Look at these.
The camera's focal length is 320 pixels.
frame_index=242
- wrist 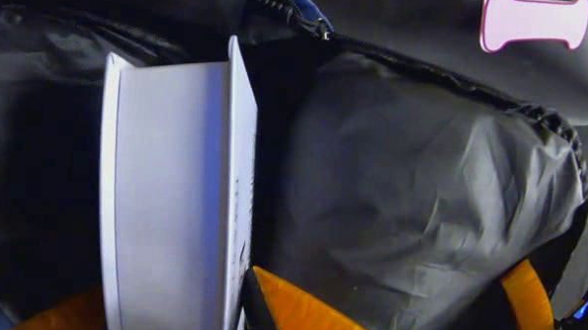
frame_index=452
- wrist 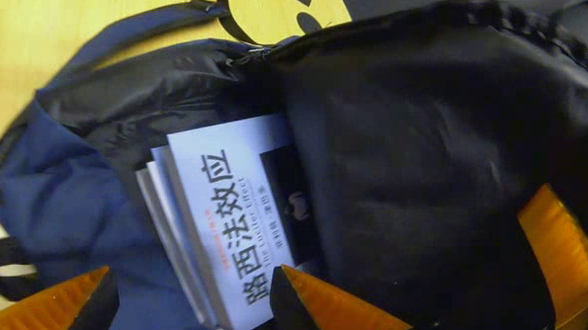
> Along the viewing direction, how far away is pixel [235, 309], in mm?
202 mm.
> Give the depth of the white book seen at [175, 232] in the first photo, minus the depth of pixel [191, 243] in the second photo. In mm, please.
-120 mm.
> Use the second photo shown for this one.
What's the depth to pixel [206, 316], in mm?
211 mm.
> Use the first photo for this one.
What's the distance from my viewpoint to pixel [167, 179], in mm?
73 mm.
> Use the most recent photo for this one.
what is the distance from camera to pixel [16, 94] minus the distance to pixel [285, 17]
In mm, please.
-221 mm.
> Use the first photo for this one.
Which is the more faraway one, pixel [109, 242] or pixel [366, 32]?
Pixel [366, 32].
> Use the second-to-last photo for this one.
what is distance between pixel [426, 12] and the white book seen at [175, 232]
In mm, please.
543 mm.
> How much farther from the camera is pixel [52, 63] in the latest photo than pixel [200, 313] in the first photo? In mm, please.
106 mm.
